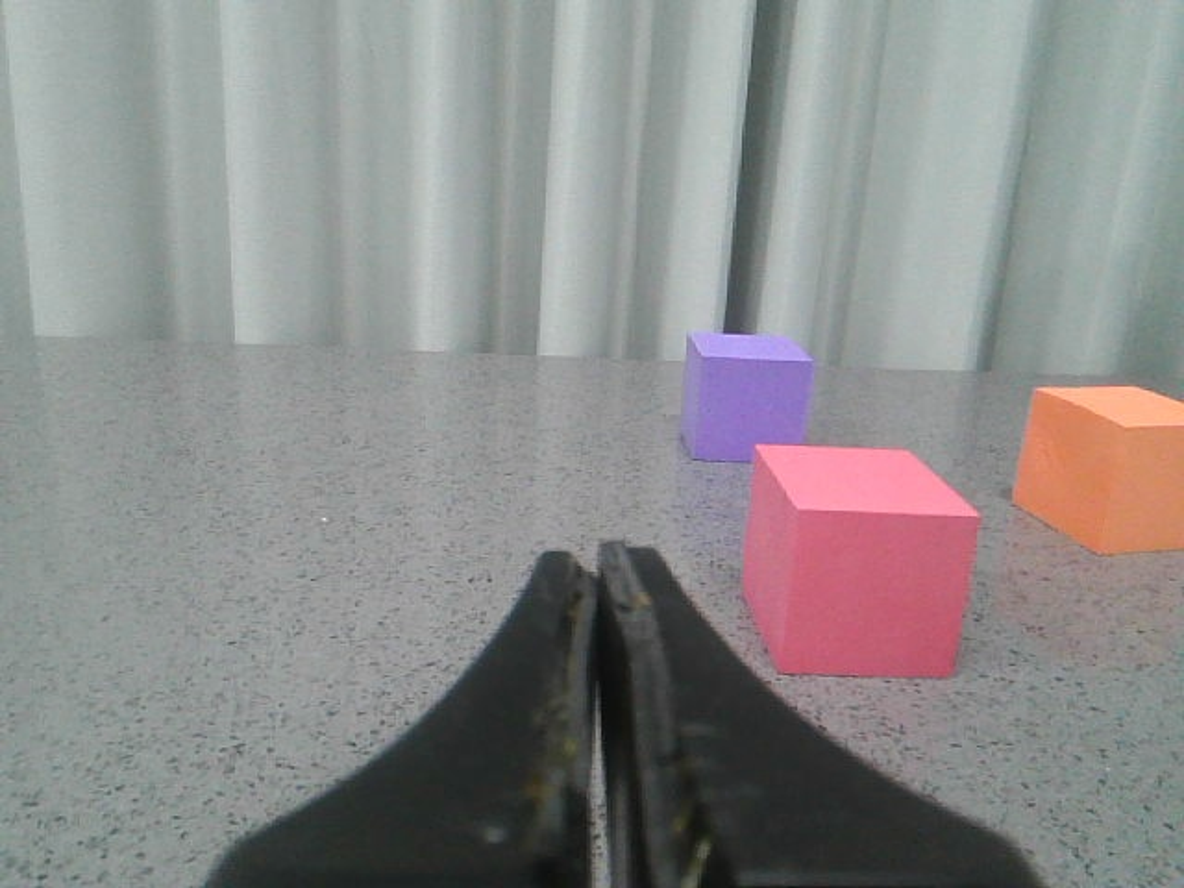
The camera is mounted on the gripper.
In a nearest-first ordering of the red-pink block at [861, 541] and the purple cube at [746, 383] by distance from the camera, would placing the purple cube at [746, 383] second be wrong or correct?
1) wrong 2) correct
2) correct
Would the lens need a longer focus distance for the red-pink block at [861, 541] than for the purple cube at [746, 383]?
1) yes 2) no
2) no
Suppose the image is a map with north at the bottom. Is the purple cube at [746, 383] north of the red-pink block at [861, 541]?
1) yes 2) no
2) no
Which has fewer pixel columns between it and the image's left edge: the red-pink block at [861, 541] or the orange block at [1099, 472]?
1) the red-pink block 2) the orange block
1) the red-pink block
Within the frame, could more equal-width items be lined up side by side to the left of the red-pink block at [861, 541] than to its right?
1) no 2) yes
2) yes
If this photo were turned upside down, which would then appear lower in it: the red-pink block at [861, 541] or the purple cube at [746, 383]?
1) the red-pink block 2) the purple cube
2) the purple cube
